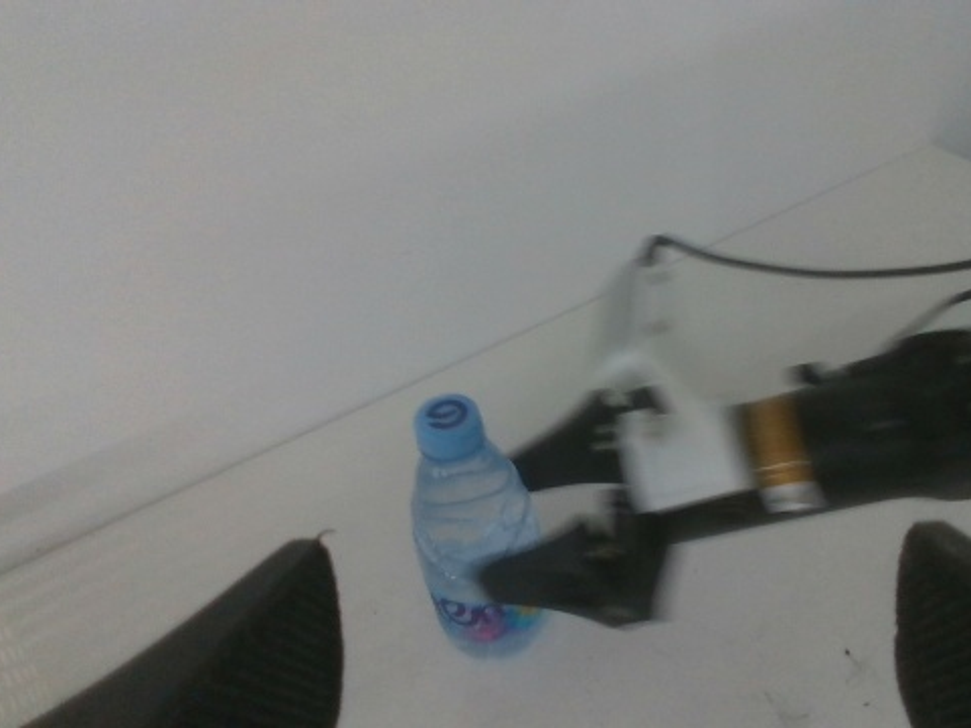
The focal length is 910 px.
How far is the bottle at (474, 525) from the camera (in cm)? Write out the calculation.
Actual size ≈ 6.1 cm
Edges: (413, 527), (537, 524)
Size in pixels = √((537 − 413)² + (527 − 524)²) = 124 px
Distance = focal length × actual size ÷ size in pixels = 910 × 6.1 ÷ 124 = 44.8 cm
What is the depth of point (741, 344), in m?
0.71
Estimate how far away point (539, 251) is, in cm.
71.4
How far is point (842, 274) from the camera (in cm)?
75.5
